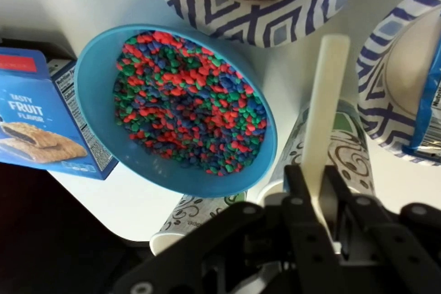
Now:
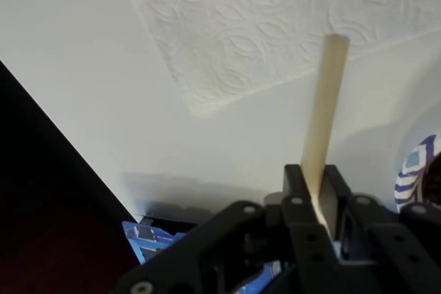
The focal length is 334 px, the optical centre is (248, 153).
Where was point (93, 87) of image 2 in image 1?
out of view
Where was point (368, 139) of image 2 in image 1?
out of view
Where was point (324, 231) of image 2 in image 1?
on the gripper
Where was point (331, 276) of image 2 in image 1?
on the gripper
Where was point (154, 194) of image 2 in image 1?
out of view
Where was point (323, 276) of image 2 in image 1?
on the gripper
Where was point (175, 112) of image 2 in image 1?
out of view
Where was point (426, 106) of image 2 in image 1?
out of view
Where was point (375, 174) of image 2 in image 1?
out of view
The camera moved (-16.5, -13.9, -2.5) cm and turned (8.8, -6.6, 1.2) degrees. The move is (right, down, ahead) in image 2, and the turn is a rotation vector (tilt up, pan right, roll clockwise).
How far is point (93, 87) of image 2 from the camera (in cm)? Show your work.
Match in image 1: out of view, so can't triangulate
Depth by eye: about 35.3 cm
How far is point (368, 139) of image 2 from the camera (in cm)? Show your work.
Match in image 1: out of view, so can't triangulate
Depth by eye: about 27.7 cm
